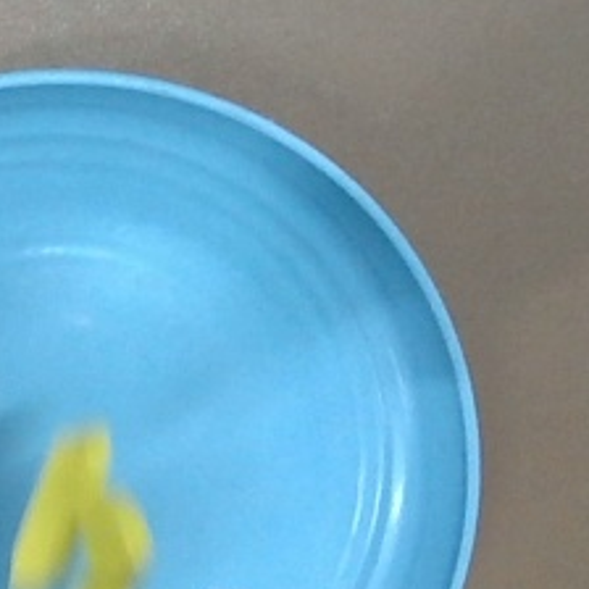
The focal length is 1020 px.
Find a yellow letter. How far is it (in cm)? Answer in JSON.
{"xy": [95, 540], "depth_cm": 24.2}
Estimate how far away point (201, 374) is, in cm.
24.4
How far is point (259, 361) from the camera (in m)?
0.245
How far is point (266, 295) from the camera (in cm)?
24.2
